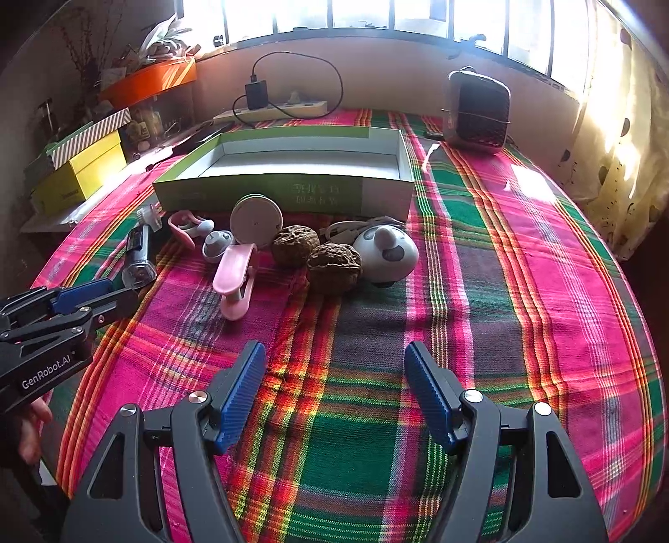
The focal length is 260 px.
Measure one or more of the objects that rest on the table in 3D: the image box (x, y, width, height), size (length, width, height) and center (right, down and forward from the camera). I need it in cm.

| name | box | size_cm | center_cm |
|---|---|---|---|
| pink clip | [213, 244, 45, 77] | [4.0, 1.8, 2.4] | [-5.5, 0.7, 14.0] |
| brown walnut | [307, 243, 55, 52] | [2.8, 1.8, 2.7] | [-0.1, 0.2, 14.1] |

